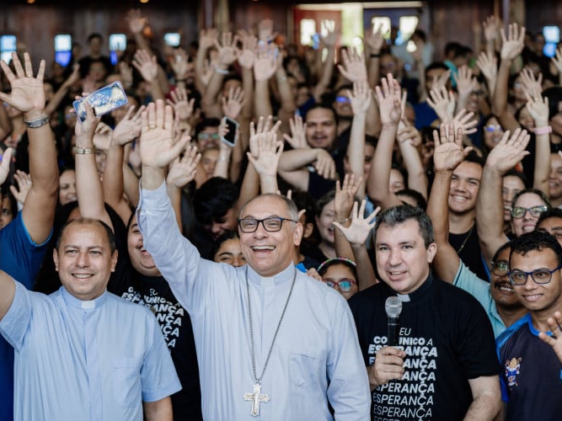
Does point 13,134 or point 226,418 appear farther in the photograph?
point 13,134

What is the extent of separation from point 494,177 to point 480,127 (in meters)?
2.74

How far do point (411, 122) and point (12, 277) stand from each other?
153 inches

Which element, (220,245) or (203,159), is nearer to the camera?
(220,245)

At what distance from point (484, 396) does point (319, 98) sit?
16.3 ft

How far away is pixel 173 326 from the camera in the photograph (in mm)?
3833

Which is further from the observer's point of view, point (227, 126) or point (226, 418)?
point (227, 126)

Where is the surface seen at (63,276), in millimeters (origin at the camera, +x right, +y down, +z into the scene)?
(-774, 236, 3363)

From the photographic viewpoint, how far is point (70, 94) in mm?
8916

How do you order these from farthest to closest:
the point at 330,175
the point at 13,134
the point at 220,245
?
the point at 13,134 > the point at 330,175 > the point at 220,245

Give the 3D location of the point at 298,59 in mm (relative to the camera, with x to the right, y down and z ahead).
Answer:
(184, -1573, 9846)

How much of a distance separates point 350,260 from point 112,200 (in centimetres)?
118

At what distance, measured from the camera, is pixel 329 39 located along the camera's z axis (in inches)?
328

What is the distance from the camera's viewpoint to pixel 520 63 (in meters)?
9.16

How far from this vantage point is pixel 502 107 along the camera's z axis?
270 inches

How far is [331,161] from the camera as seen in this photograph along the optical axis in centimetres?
533

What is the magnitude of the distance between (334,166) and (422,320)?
6.83 ft

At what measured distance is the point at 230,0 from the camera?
1322cm

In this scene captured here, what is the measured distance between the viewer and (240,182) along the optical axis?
19.4ft

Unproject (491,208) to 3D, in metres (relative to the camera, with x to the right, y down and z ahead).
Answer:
(1.01, -0.01, 4.55)

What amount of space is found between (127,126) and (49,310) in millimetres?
1286

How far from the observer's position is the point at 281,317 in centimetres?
334

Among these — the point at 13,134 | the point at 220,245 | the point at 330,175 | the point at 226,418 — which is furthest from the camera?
the point at 13,134
